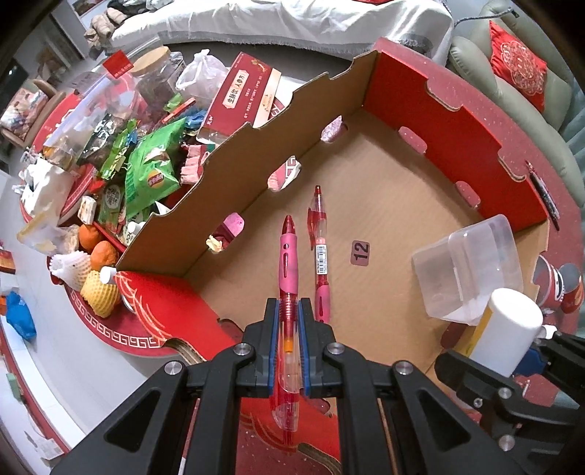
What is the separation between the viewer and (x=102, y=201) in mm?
336

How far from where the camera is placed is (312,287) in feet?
0.586

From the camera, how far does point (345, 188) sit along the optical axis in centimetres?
19.5

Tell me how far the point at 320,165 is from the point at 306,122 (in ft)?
0.158

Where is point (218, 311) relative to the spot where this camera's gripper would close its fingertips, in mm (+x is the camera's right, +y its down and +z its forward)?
(-58, 17, 49)

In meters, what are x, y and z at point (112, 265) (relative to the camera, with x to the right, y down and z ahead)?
(-0.335, 0.030, 0.336)

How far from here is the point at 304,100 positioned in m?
0.136

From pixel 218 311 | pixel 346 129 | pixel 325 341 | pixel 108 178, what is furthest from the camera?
pixel 108 178

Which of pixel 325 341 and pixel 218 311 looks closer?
pixel 325 341

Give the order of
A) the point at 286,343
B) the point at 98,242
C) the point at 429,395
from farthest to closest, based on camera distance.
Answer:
the point at 98,242 > the point at 286,343 > the point at 429,395

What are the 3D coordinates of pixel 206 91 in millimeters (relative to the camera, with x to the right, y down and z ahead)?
(-164, -321, 353)

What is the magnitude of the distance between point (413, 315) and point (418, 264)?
0.152 feet

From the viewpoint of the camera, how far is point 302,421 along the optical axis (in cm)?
11.5

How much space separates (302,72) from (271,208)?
103.7 cm

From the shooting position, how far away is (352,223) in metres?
0.188

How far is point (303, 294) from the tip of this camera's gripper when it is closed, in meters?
0.050

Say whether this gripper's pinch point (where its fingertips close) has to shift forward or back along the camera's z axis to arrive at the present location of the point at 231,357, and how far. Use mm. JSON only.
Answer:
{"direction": "back", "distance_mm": 59}

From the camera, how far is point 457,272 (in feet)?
0.387

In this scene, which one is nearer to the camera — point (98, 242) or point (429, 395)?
point (429, 395)

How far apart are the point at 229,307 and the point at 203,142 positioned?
301mm

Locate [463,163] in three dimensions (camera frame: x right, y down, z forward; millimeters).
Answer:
(180, -88, 164)

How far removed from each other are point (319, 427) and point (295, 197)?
186mm

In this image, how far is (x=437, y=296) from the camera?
150mm

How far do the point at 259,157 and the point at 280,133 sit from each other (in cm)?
2.4

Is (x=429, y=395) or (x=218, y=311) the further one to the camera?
(x=218, y=311)

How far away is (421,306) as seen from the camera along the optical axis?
17.3cm

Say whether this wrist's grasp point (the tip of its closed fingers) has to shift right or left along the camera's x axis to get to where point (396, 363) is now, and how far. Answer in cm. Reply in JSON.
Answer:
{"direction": "right", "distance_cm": 3.9}
